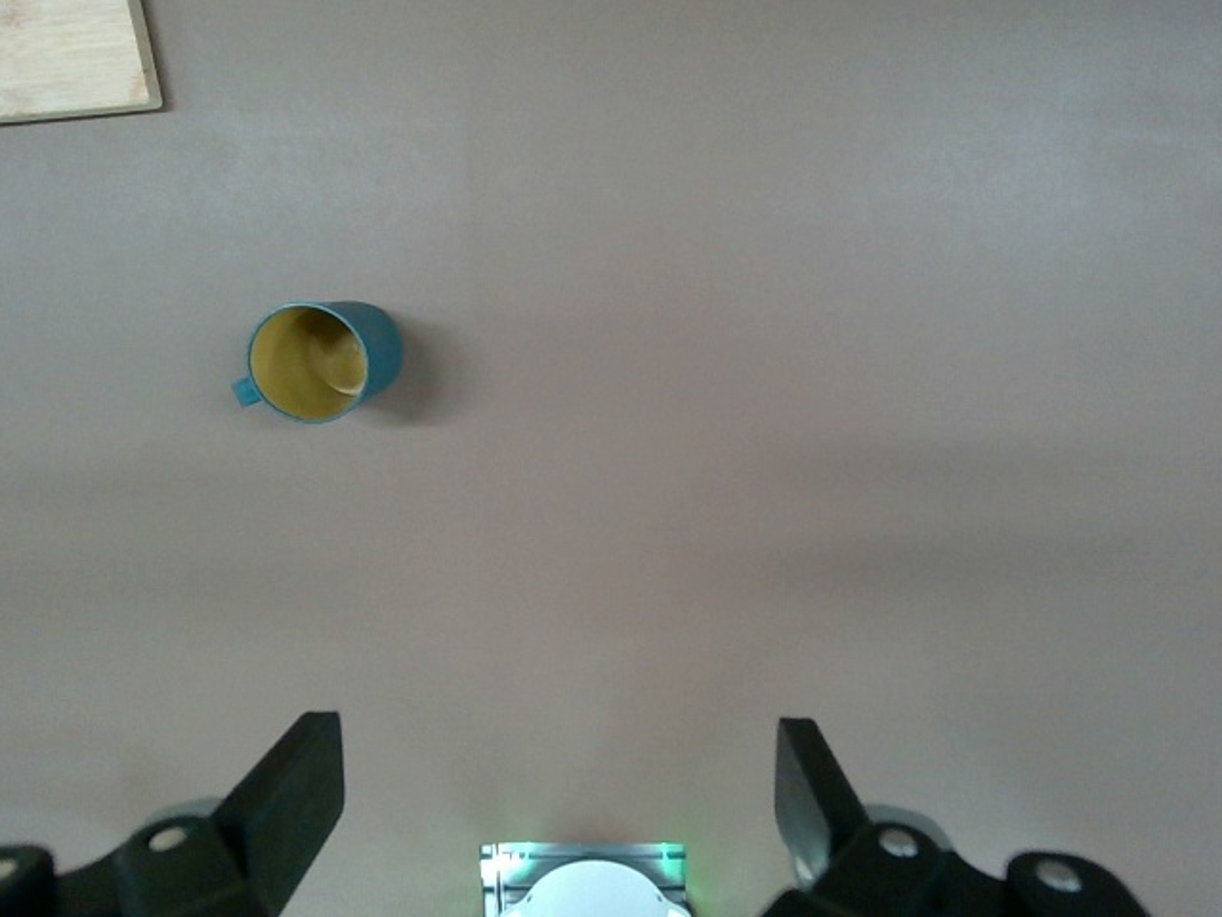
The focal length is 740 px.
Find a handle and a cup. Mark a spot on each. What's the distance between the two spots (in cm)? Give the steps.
Handle: at (249, 396), depth ~ 52.1 cm
Cup: at (319, 358), depth ~ 58.4 cm
Gap in the image plane ~ 4.4 cm
Depth gap = 58.4 - 52.1 = 6.3 cm
Total distance = sqrt(gap in the image plane**2 + depth gap**2) = sqrt(4.4**2 + 6.3**2) = 7.7 cm
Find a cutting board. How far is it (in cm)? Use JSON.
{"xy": [73, 56], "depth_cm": 52.7}
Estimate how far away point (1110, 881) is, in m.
0.094
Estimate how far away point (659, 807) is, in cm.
69.3
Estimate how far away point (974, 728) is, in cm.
67.2
